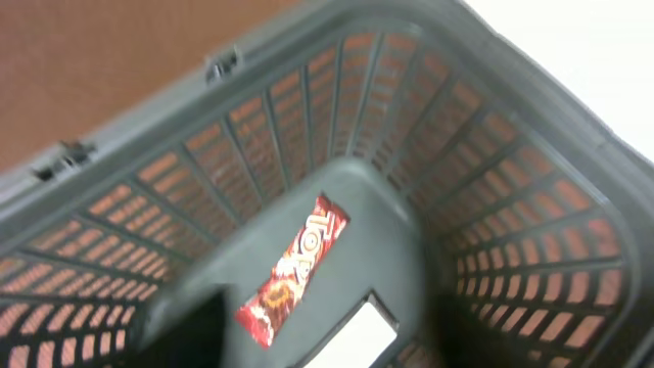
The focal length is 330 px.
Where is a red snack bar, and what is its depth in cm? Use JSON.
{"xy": [262, 315], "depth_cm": 38.6}
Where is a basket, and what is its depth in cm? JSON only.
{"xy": [373, 103], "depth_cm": 34.4}
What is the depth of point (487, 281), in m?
0.343
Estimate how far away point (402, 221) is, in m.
0.431
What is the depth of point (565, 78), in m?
0.457
